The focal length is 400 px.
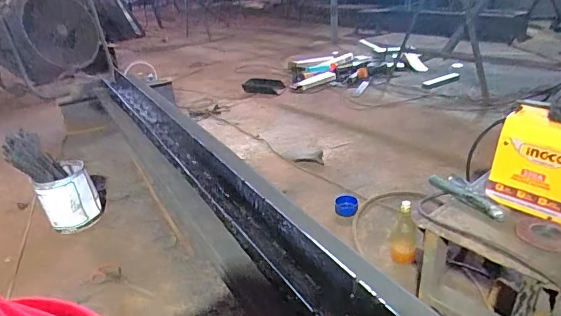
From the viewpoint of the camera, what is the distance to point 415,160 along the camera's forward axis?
5.355 feet

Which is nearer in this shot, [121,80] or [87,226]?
[87,226]

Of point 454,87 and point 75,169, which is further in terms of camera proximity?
point 454,87

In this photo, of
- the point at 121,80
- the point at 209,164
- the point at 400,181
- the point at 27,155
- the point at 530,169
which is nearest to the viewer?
the point at 530,169

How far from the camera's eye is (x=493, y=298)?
0.919 metres

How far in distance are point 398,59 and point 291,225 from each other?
2.246m

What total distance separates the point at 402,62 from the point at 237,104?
118.7 centimetres

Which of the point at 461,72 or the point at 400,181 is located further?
the point at 461,72

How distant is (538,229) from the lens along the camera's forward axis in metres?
0.712

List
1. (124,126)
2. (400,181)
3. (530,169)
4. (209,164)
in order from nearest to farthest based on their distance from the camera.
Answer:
(530,169) < (209,164) < (400,181) < (124,126)

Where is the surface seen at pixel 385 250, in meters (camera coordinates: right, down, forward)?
(0.301, 0.264, 1.126)

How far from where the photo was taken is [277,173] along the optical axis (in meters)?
1.628

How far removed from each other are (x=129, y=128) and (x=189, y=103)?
104.2 cm

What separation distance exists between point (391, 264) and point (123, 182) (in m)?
1.167

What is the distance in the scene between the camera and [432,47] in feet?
8.515

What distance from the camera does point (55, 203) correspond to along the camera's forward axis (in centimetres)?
132.3

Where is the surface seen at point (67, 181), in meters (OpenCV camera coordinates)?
(-0.693, 0.078, 1.318)

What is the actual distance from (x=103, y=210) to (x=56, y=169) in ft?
0.691

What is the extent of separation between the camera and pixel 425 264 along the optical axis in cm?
78.0

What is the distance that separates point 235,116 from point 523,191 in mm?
1694

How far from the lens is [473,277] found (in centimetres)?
101.4

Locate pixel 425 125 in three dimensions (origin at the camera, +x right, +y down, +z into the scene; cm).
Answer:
(67.7, -14.8, 186.0)

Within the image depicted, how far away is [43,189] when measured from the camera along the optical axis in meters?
1.294
